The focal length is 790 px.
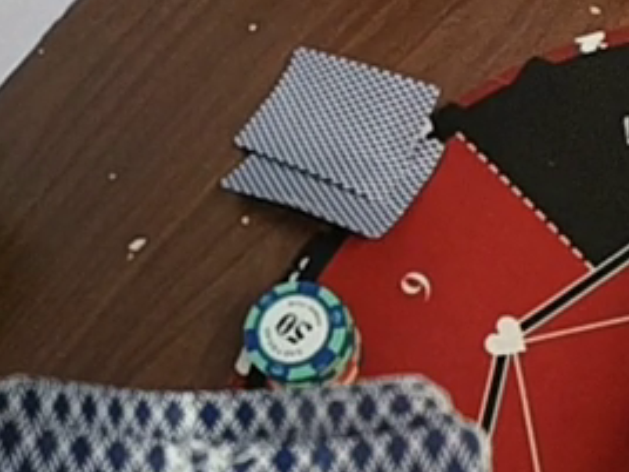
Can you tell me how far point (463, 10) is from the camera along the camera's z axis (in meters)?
0.386

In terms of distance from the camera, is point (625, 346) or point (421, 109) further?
point (421, 109)

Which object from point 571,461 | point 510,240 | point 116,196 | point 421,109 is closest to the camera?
point 571,461

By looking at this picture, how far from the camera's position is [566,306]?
0.971 feet

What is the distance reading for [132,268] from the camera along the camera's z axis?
14.34 inches

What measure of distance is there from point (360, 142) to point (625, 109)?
4.76 inches

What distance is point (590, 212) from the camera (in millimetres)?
313

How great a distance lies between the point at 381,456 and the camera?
0.064 metres

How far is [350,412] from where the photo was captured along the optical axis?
0.220ft

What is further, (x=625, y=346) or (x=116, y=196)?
(x=116, y=196)

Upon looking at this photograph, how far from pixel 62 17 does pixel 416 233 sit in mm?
287

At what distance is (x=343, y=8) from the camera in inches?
16.08

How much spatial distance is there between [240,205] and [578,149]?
15.4cm

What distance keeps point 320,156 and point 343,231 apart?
4.1 centimetres

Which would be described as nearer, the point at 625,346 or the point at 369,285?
the point at 625,346

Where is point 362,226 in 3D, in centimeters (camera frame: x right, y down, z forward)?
(2.0, -0.4, 32.3)

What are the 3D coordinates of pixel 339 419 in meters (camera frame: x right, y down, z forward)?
(0.002, 0.016, 0.066)

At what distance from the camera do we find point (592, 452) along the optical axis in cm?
26.7

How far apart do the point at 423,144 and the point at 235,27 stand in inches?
5.51

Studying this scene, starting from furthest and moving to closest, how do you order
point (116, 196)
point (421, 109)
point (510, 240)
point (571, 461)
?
point (116, 196) → point (421, 109) → point (510, 240) → point (571, 461)

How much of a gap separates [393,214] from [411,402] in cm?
26.0

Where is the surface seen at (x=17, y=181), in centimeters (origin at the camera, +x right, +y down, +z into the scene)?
(-16.3, -3.3, 41.7)

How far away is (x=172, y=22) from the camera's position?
44.3cm
